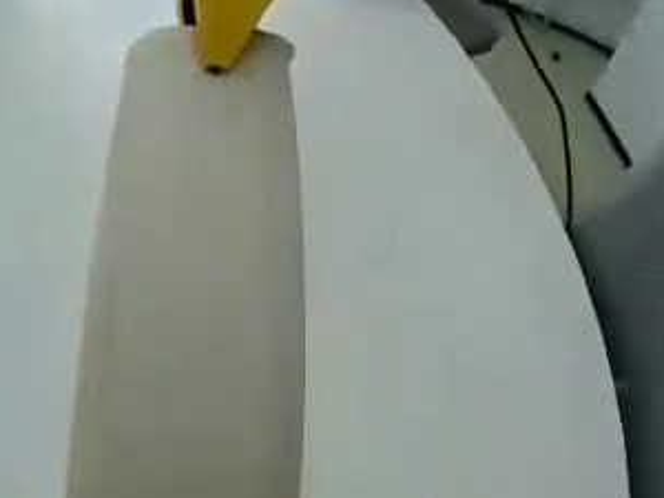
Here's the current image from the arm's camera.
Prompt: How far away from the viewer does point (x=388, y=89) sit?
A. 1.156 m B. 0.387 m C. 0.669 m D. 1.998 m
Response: B

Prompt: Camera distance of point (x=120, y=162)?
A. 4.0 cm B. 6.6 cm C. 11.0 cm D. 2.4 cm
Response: C

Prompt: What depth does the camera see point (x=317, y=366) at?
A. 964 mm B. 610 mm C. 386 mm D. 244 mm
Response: D

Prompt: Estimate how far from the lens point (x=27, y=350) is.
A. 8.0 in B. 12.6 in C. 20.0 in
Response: A

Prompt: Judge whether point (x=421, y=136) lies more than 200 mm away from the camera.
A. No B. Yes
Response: B

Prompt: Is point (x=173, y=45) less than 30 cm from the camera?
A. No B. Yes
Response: B

